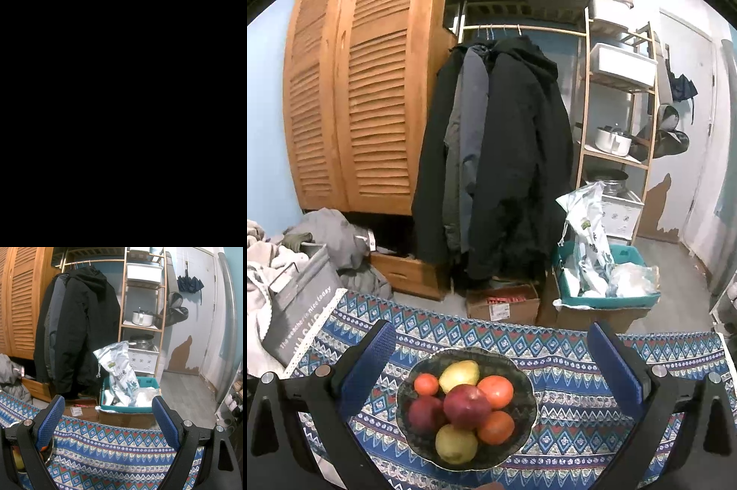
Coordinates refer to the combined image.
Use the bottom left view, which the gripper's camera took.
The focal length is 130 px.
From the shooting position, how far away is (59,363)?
602mm

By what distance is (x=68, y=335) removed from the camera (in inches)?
22.66

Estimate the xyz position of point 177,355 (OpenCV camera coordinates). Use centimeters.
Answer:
(79.5, -17.7, 164.0)

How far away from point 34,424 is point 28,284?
0.90 m

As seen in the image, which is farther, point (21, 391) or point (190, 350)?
point (190, 350)

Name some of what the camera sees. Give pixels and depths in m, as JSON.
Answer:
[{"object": "wooden shelf", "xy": [142, 327], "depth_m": 0.783}, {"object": "bowl", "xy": [48, 454], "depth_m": 0.293}]

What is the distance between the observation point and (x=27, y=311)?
1.935 feet

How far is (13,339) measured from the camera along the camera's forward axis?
0.69 meters

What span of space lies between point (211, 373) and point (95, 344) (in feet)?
5.51

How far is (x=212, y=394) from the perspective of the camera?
130.7 centimetres

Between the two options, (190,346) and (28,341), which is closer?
(28,341)

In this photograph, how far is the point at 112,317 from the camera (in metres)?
0.79

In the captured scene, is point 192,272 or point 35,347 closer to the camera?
point 35,347

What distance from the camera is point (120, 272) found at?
2.775ft

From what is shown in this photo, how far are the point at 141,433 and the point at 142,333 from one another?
81.4 cm

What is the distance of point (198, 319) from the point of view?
4.513ft

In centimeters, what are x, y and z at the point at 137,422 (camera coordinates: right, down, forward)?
(9.9, 31.0, 67.0)

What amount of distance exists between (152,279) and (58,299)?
555mm
